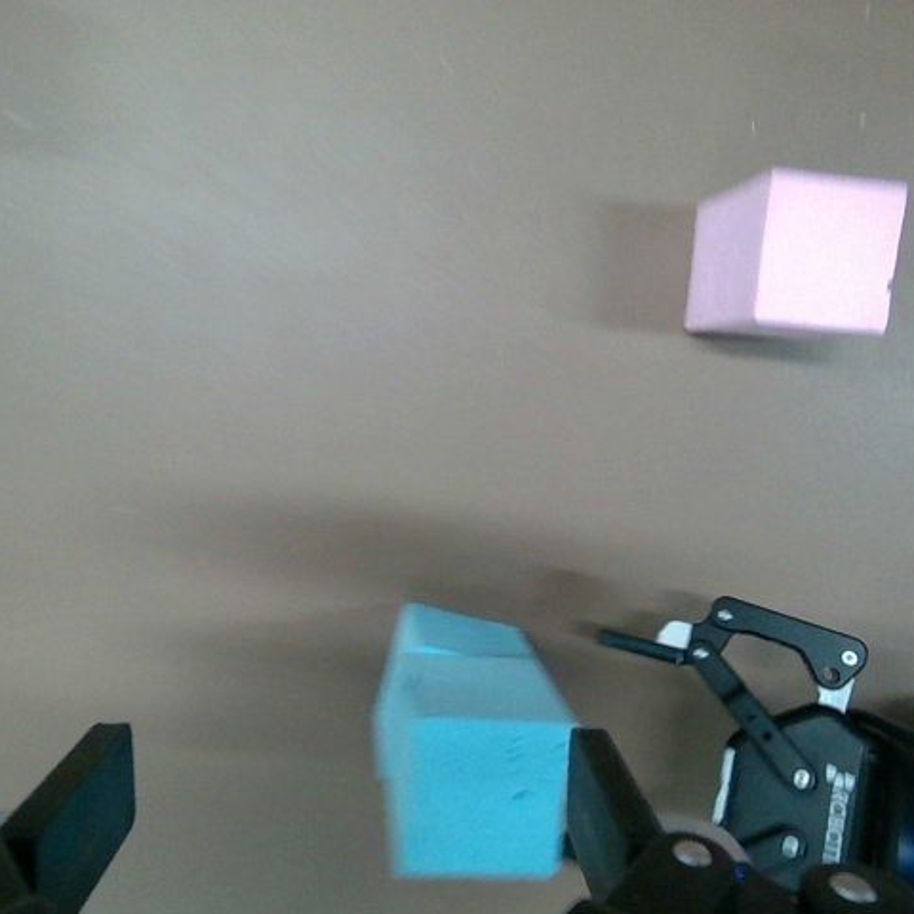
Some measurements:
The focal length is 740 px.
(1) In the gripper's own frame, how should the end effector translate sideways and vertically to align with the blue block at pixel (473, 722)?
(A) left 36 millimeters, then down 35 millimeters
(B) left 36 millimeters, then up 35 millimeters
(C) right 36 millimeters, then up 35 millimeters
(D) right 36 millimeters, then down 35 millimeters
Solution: (D) right 36 millimeters, then down 35 millimeters
